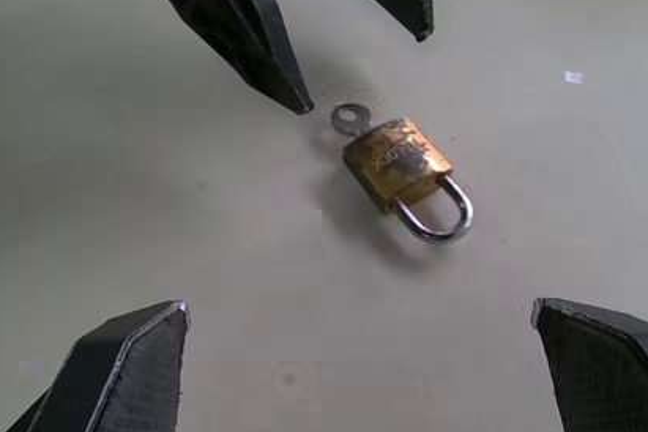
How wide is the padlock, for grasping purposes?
1.0 in
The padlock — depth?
About 7.1 in.
